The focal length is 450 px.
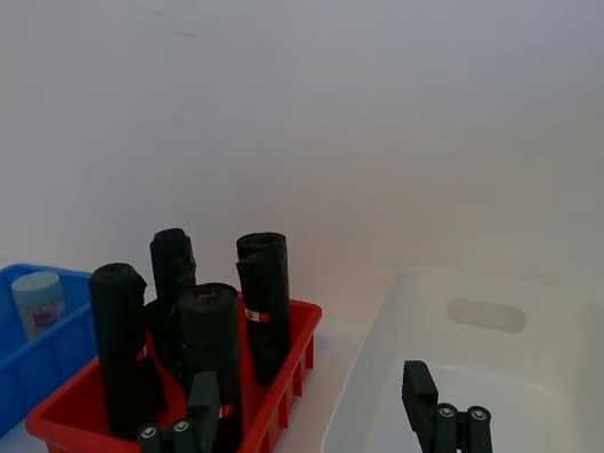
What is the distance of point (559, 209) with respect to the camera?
0.470 m

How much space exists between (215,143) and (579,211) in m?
0.418

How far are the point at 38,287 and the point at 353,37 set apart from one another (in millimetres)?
441

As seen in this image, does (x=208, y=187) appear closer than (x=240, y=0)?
No

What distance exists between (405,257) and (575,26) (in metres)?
0.283

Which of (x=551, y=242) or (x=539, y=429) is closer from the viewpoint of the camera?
(x=539, y=429)

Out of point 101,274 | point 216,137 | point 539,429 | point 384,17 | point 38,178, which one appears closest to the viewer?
point 101,274

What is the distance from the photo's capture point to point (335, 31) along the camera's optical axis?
48.1 cm

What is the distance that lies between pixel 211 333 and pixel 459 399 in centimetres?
27.6

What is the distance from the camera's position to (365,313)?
590 millimetres

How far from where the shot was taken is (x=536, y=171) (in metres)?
0.464

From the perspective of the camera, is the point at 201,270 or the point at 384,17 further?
the point at 201,270

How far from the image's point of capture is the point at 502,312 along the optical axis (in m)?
0.459

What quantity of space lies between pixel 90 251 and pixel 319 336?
39.3cm

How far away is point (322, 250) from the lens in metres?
0.576

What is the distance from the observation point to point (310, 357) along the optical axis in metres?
0.489

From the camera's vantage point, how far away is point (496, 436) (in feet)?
1.308

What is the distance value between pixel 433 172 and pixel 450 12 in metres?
0.159

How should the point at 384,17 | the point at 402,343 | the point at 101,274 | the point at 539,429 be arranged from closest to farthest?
1. the point at 101,274
2. the point at 539,429
3. the point at 384,17
4. the point at 402,343

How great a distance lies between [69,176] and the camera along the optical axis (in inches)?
26.03

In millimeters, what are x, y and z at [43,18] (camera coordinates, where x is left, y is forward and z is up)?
(334, 585, 268)

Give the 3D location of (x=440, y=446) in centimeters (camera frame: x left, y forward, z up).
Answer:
(-4.0, 12.9, -6.4)

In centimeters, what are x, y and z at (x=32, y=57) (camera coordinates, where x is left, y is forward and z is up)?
(36.3, 61.0, 22.8)
